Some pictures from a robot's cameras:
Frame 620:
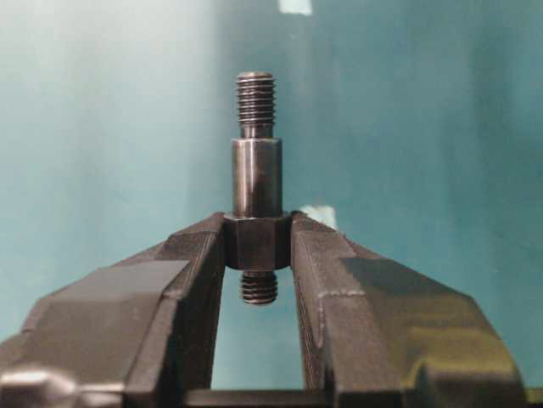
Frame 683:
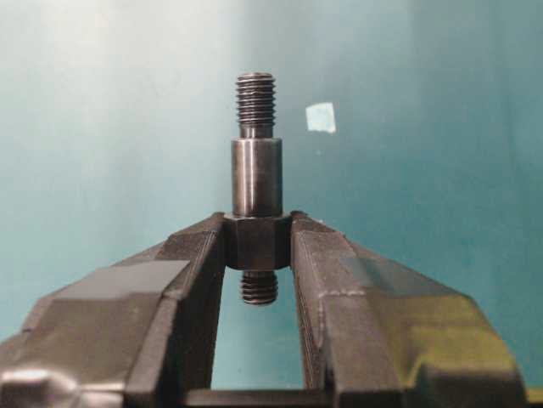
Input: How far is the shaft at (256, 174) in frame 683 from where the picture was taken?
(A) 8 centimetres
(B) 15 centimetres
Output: B
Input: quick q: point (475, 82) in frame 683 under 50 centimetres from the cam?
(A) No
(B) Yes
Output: B
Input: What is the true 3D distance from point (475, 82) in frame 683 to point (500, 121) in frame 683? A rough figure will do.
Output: 2 centimetres.
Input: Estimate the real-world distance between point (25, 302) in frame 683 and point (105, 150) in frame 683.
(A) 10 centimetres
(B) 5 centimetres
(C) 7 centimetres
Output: C
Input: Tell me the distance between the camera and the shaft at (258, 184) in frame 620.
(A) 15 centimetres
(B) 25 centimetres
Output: A
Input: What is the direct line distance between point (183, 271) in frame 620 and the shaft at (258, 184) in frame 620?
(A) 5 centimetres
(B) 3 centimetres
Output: A
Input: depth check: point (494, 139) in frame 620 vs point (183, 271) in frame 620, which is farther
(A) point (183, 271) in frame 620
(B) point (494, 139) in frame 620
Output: B
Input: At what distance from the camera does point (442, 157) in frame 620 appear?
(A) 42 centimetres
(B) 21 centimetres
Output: B
